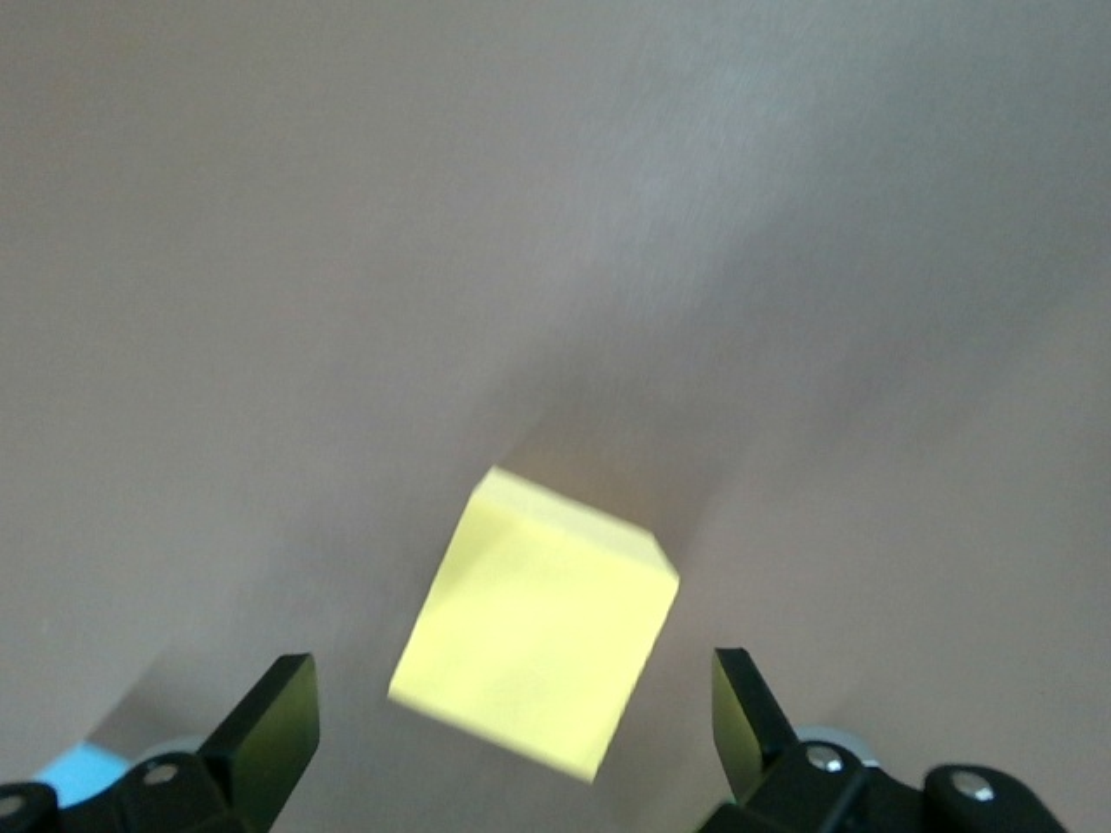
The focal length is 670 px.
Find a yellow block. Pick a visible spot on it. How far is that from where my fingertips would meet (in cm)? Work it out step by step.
Where the fingertips would meet: pixel (515, 663), depth ≈ 16.4 cm
Yellow block: pixel (552, 590), depth ≈ 18.4 cm
Ahead = object depth - fingertip depth = 18.4 - 16.4 = 2.0 cm
Right of the fingertips ≈ 0.9 cm
Down from the fingertips ≈ -1.3 cm
Distance = √(ahead² + right² + down²) = √(2.0² + 0.9² + (-1.3)²) = 2.5 cm
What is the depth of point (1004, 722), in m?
0.244
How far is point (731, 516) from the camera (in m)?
0.241
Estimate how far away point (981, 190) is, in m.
0.233
